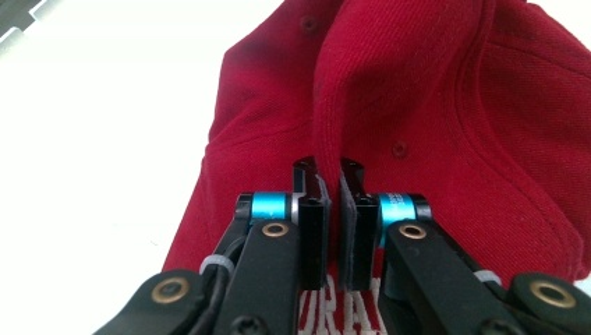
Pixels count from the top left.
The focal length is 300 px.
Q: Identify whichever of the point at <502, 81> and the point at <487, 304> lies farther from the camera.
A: the point at <502, 81>
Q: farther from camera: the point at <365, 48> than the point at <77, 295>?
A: no
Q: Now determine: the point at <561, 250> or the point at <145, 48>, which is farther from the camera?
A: the point at <145, 48>
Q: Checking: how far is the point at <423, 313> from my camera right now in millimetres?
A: approximately 54 mm
